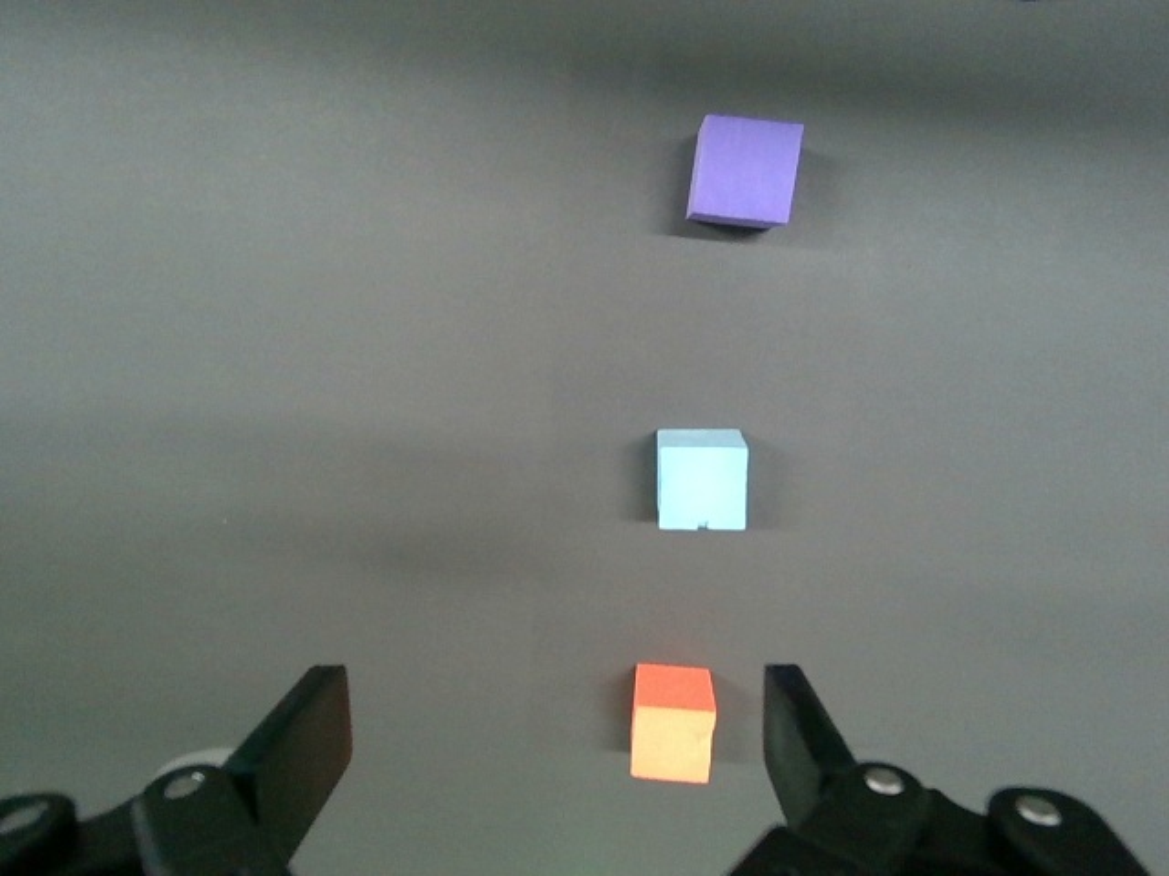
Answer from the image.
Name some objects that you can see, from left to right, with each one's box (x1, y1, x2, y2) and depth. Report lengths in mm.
white round object: [155, 748, 234, 779], 635 mm
orange cube: [630, 664, 716, 783], 533 mm
light blue cube: [658, 429, 749, 531], 493 mm
purple cube: [687, 115, 804, 228], 446 mm

